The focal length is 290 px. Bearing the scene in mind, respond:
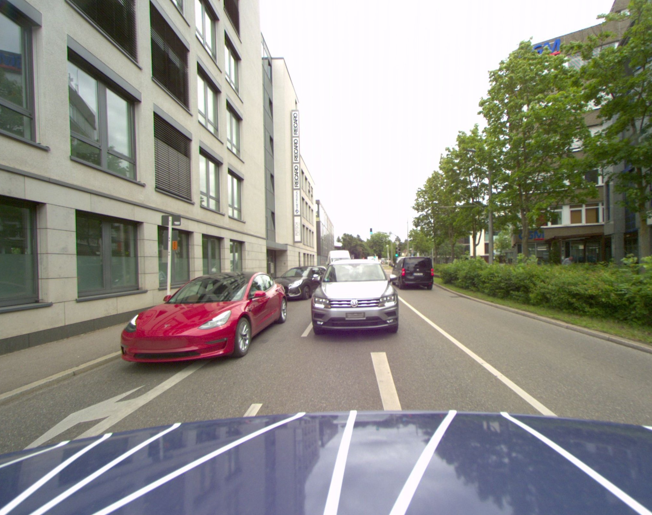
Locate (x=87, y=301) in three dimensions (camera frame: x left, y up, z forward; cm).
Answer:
(557, -106, 752)

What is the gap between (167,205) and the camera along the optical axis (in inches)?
407

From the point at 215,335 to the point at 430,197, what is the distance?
3658cm

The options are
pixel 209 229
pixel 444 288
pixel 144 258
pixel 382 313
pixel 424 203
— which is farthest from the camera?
pixel 424 203

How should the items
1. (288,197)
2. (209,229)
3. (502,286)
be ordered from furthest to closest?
1. (288,197)
2. (209,229)
3. (502,286)

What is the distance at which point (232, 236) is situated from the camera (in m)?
15.4

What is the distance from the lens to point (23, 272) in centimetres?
639

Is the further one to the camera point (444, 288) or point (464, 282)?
point (444, 288)

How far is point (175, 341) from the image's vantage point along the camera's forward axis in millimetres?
4473

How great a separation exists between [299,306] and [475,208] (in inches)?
732

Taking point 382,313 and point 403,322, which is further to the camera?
point 403,322

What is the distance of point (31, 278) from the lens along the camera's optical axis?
250 inches

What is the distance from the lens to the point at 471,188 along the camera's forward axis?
2444 centimetres

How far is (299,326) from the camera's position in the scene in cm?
803

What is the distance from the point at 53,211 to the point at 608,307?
1186 centimetres

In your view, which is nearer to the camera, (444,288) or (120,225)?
(120,225)

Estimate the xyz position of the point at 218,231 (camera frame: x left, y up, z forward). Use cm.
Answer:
(474, 114, 1387)

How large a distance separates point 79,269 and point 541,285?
40.0 ft

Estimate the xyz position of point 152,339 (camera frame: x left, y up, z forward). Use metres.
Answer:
(2.50, -1.20, 4.56)

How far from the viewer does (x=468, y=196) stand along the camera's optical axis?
85.7 feet

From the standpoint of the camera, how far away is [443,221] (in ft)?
109

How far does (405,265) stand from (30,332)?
12934mm

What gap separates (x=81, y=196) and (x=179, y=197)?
4.09 meters
